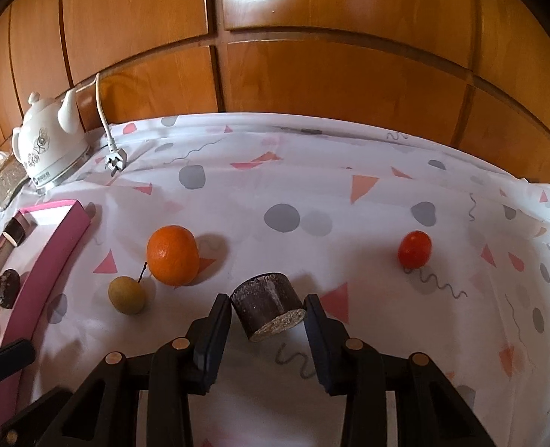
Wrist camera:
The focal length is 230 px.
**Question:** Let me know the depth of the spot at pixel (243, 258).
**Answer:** About 16.9 centimeters.

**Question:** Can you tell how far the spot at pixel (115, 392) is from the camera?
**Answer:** About 4.3 centimeters.

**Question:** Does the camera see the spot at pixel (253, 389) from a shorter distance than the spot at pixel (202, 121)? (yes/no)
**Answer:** Yes.

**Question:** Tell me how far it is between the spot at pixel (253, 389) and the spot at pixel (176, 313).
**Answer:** About 7.0 centimeters.

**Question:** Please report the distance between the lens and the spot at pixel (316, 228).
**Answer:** About 19.1 centimeters.

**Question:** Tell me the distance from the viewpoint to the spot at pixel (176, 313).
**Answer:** About 13.4 centimeters.

